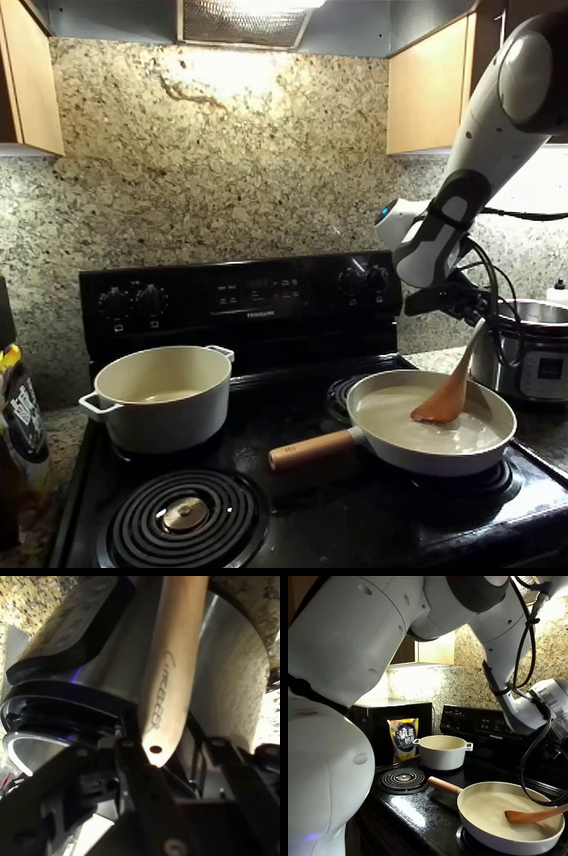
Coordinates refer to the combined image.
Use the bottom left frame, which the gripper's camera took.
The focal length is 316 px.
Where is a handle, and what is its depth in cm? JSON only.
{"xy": [175, 644], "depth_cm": 14.4}
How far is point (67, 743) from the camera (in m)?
0.220
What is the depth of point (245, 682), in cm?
26.6
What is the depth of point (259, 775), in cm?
9.9
